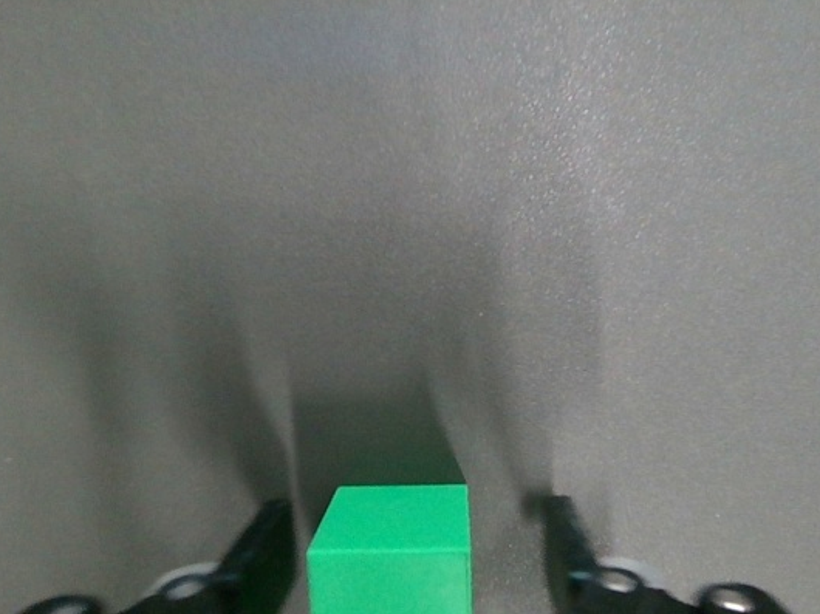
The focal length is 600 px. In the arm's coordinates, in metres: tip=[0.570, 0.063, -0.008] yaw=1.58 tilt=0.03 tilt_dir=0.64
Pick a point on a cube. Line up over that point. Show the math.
Cube: at (393, 596)
Going straight down, the gripper lands at: (420, 550)
Offset right in the image ≈ -0.003 m
Offset up in the image ≈ 0.011 m (measured in the arm's xy plane; from this camera angle, the point appears below the landing spot)
Image right, in the arm's axes = (cos(yaw), sin(yaw)) = (cos(1.58), sin(1.58)) = (-0.009, 1.000)
Image up, in the arm's axes = (-sin(yaw), cos(yaw)) = (-1.000, -0.009)
Move = offset right * image right + offset up * image up = -0.003 * (-0.009, 1.000) + 0.011 * (-1.000, -0.009) = (-0.011, -0.003) m
New position = tip + move = (0.570, 0.063) + (-0.011, -0.003) = (0.559, 0.060) m
Distance to move = sqrt((-0.011)^2 + (-0.003)^2) = 0.011 m
Lined up already (within 0.02 m)? 0.011 < 0.02, so yes
